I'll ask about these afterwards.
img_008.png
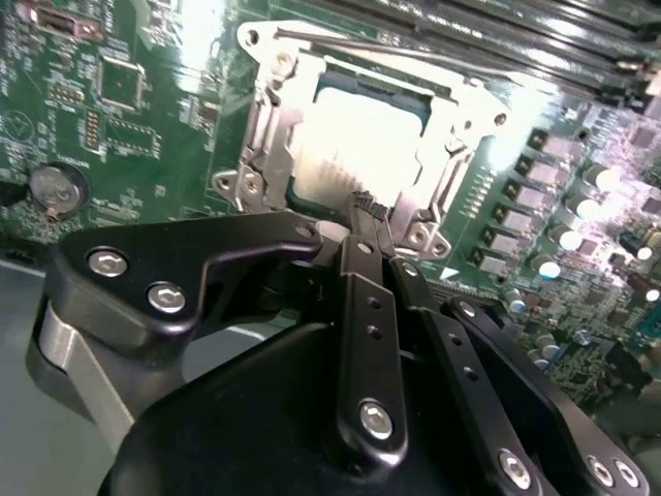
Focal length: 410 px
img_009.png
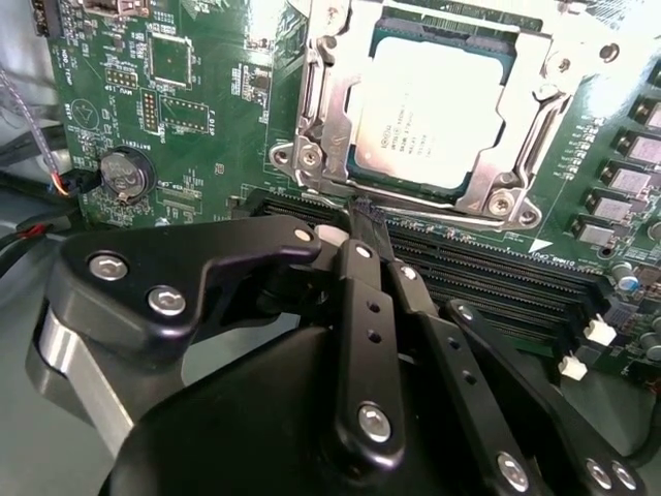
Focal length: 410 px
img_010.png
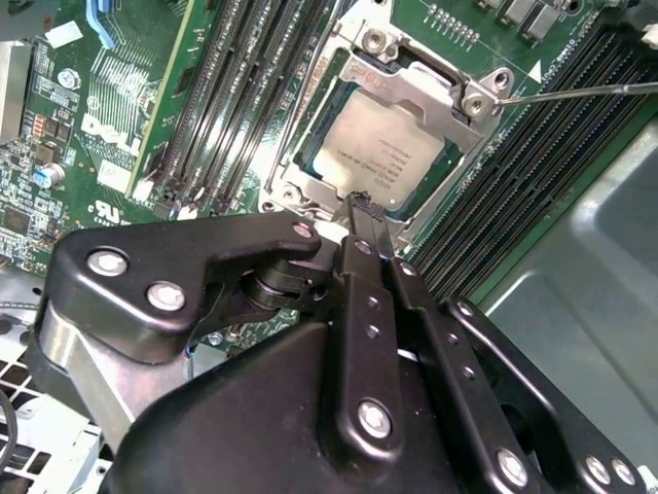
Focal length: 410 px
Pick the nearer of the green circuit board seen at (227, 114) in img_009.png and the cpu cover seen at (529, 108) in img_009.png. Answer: The cpu cover
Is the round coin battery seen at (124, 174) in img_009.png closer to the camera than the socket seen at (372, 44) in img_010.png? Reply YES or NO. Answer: NO
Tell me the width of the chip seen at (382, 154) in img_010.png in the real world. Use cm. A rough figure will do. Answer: Approximately 4 cm
